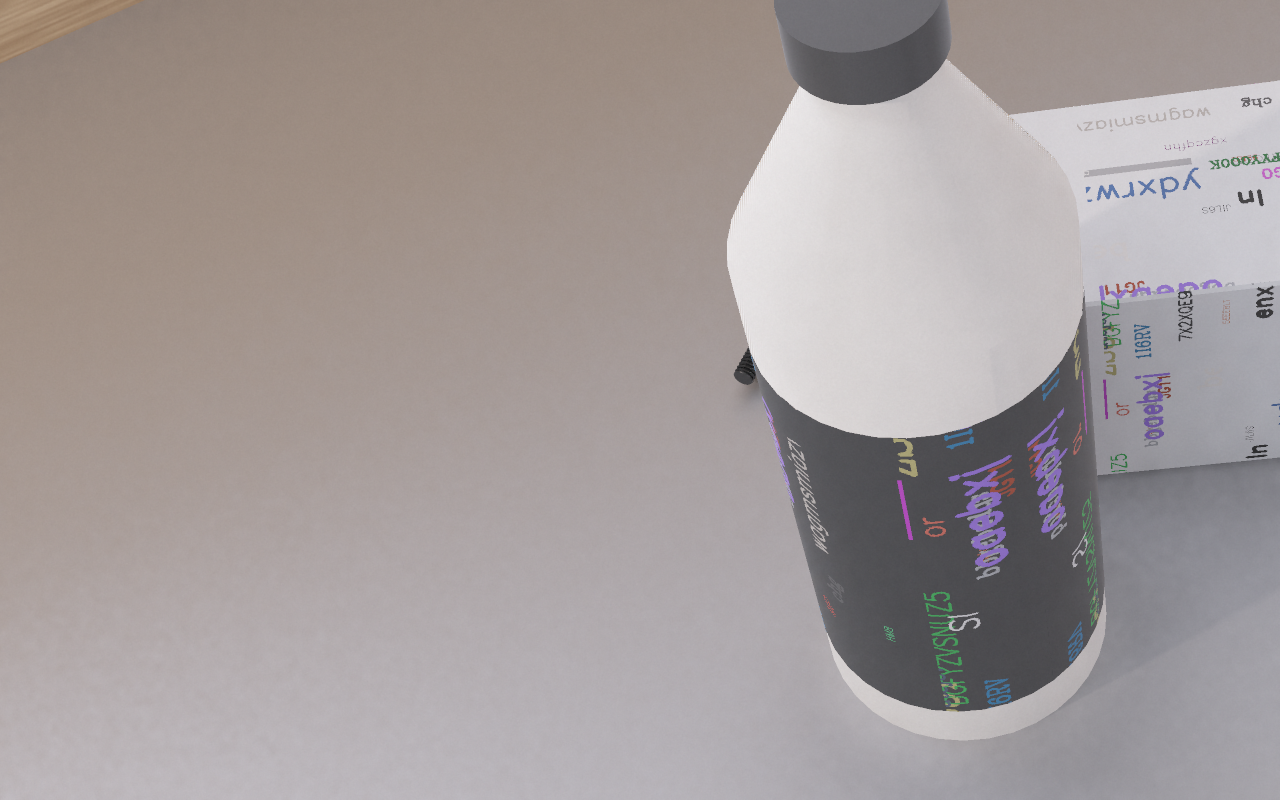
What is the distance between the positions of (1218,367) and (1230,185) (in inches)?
1.73

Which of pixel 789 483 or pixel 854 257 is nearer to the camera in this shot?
pixel 854 257

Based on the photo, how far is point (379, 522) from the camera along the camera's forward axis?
0.605 m

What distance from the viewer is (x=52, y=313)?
0.679 meters

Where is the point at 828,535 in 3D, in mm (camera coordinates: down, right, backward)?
(30, 41, -475)

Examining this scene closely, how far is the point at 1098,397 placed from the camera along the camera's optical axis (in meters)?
0.538

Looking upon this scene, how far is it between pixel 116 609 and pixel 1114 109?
0.987 ft

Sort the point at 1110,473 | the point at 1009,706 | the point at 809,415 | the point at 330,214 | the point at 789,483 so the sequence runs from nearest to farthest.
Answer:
the point at 809,415 < the point at 789,483 < the point at 1009,706 < the point at 1110,473 < the point at 330,214

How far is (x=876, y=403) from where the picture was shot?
16.55 inches

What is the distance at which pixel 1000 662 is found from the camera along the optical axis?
50.0 cm

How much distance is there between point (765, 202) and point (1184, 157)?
0.158 m

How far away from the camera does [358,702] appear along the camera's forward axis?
571mm

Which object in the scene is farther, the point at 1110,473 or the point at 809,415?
the point at 1110,473

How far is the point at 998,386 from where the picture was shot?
0.420m

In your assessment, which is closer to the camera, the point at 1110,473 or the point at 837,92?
the point at 837,92

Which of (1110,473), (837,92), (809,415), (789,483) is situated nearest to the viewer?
(837,92)

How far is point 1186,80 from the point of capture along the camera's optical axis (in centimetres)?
63.9

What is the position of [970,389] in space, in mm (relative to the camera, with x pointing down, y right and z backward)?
(-2, 63, -418)

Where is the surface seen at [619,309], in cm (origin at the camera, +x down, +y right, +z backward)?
(-2.6, -0.6, -63.2)

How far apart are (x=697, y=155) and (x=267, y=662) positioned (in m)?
0.202

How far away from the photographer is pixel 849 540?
1.538 feet

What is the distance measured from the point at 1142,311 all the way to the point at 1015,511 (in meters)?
0.081

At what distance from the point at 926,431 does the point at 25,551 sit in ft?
1.009
